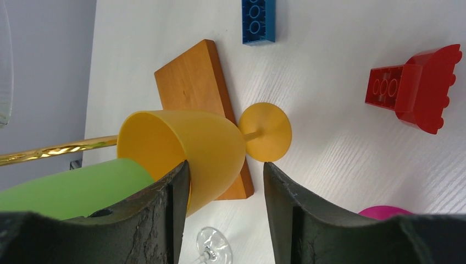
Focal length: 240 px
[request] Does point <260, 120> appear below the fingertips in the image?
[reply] no
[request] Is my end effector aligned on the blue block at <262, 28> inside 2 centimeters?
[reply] no
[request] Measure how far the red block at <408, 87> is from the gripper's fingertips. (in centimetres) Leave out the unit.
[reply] 13.5
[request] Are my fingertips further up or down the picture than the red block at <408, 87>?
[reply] down
